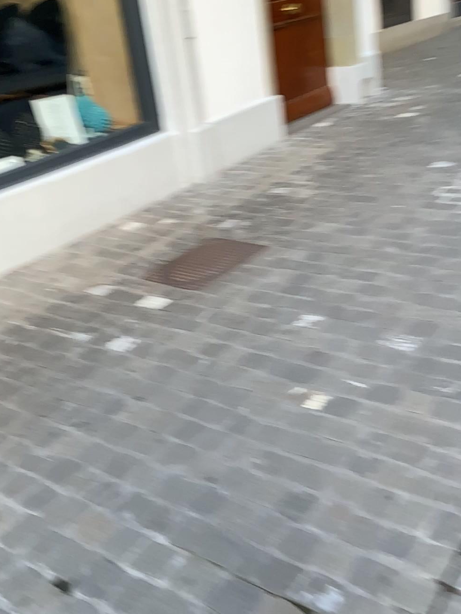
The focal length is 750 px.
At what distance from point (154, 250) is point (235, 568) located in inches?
82.8

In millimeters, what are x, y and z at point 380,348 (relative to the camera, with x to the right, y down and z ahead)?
(504, 140, 2544)

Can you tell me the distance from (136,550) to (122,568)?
0.06 meters

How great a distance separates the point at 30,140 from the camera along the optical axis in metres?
4.20

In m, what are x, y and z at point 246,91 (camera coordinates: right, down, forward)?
(0.10, -1.41, 4.84)

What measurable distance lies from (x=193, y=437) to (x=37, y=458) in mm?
456

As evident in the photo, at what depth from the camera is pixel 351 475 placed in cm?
199

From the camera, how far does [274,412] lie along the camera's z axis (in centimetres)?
230

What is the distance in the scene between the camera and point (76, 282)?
11.1 ft

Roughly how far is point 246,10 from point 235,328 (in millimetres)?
2721

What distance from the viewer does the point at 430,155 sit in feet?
14.6

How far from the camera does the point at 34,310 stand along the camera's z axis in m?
3.16

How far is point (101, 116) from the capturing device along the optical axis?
14.8ft

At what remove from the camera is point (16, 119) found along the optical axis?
430 centimetres

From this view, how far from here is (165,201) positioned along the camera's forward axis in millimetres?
4315

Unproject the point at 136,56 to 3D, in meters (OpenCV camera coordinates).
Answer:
(-0.54, -1.44, 4.24)

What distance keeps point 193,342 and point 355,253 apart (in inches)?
36.6

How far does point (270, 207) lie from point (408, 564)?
2540 millimetres
